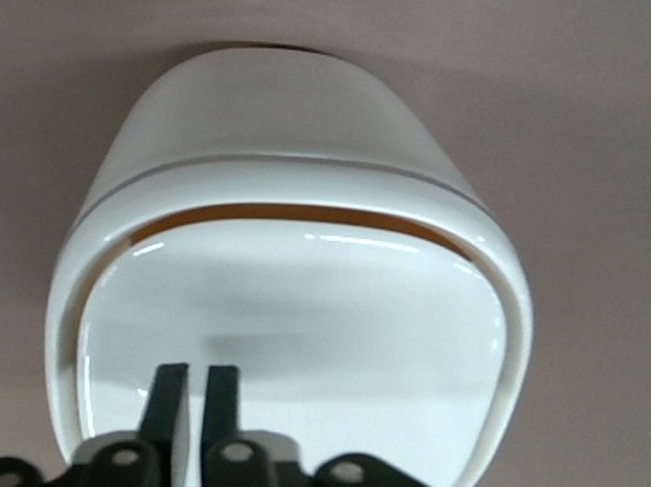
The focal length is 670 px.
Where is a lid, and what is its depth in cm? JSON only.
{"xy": [362, 332], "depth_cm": 16.7}
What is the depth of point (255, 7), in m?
0.27
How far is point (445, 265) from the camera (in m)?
0.16
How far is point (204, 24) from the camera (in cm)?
27.3
